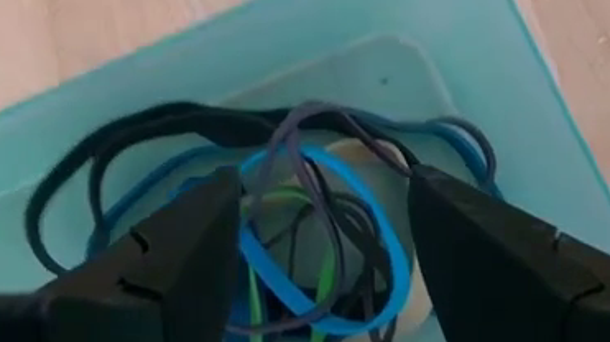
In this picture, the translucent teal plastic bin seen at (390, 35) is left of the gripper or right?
right
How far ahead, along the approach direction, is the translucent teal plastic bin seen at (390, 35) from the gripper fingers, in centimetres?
10.7 cm ahead.
